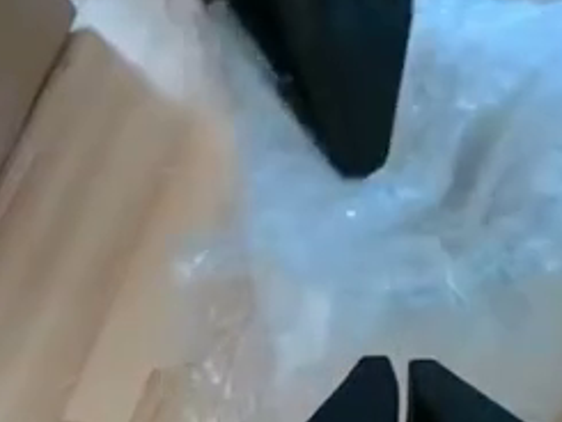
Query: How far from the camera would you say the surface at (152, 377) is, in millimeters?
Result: 347 millimeters.
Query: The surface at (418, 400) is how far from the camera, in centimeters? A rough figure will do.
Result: 9 centimeters.
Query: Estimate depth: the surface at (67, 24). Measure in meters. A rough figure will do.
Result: 0.58 meters.
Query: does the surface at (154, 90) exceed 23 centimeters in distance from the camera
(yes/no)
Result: Yes.
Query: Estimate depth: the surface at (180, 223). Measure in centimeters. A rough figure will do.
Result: 40 centimeters.
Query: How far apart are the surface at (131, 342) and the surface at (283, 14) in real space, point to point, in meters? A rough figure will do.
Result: 0.24 meters.
